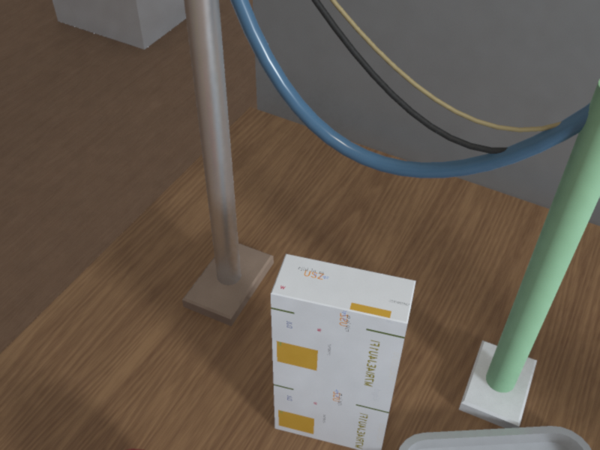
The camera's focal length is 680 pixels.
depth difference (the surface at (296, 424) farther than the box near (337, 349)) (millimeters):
90
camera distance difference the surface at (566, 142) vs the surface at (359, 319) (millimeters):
306
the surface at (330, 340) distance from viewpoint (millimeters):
464
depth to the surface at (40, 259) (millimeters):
1835
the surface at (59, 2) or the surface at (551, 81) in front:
surface at (551, 81)
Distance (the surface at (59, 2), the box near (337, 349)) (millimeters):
2561
